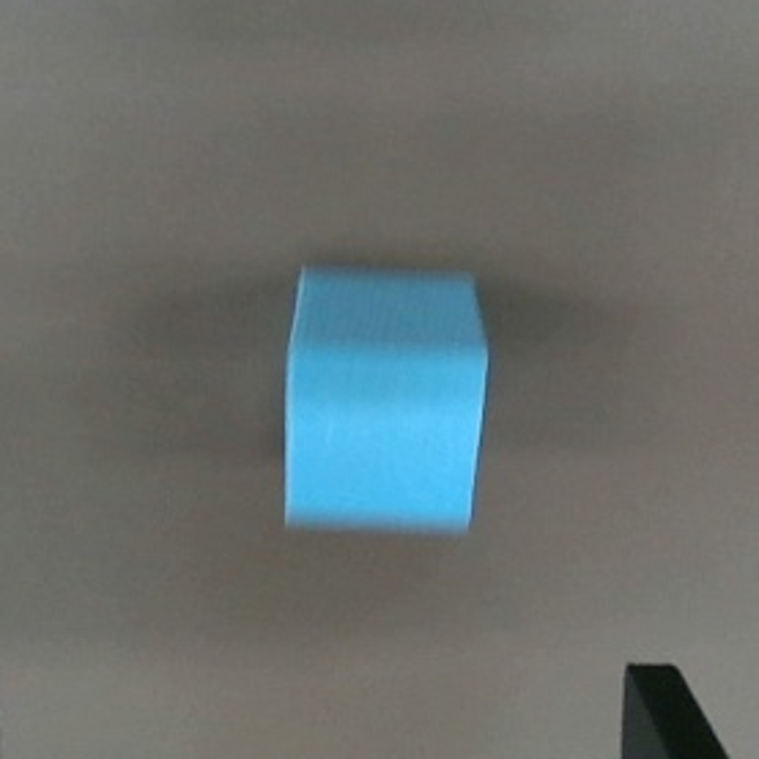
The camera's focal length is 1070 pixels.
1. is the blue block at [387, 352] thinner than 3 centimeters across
No.
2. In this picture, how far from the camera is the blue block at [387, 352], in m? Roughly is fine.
About 0.32 meters.
